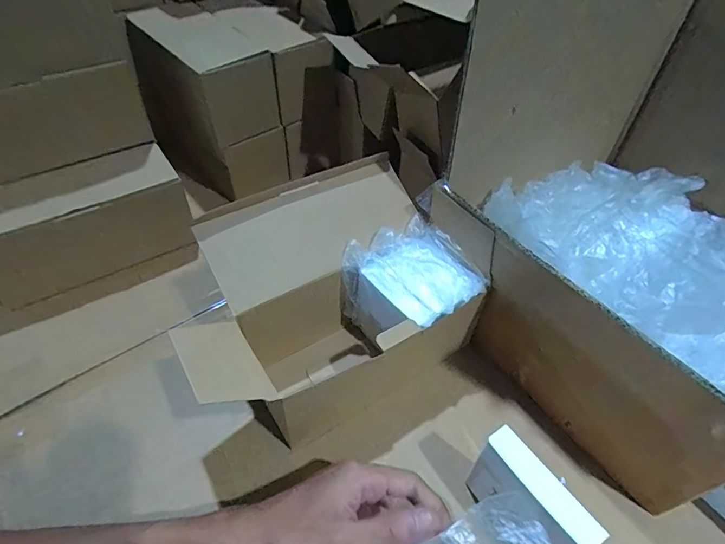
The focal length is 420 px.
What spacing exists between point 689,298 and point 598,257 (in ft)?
0.255

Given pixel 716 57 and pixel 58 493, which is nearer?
pixel 58 493

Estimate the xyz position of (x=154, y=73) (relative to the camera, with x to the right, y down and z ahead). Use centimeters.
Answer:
(-23.1, -22.1, 47.2)

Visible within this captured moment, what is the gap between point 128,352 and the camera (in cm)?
43.8

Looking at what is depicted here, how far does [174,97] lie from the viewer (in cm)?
50.6

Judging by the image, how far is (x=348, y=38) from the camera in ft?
1.751

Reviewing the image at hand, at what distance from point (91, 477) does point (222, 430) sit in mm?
108

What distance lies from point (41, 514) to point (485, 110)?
488mm

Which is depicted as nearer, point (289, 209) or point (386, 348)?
point (386, 348)

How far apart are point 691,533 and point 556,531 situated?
0.180m

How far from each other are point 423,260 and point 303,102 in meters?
0.298

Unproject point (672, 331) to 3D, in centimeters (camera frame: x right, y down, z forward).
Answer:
(26.7, 5.2, 36.6)

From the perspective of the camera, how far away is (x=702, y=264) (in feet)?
1.257

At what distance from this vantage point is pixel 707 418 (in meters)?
0.274

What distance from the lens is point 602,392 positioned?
34.8 cm

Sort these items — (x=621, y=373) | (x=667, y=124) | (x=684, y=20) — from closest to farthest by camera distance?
1. (x=621, y=373)
2. (x=684, y=20)
3. (x=667, y=124)

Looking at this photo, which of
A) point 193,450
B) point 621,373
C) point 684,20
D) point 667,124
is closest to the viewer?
point 621,373

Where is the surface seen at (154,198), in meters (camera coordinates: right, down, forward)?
(-0.228, -0.080, 0.466)

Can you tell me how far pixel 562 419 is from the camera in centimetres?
39.4

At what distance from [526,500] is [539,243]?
191 millimetres

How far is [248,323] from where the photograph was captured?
0.374 m

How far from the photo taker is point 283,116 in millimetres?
557

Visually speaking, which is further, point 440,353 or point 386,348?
point 440,353
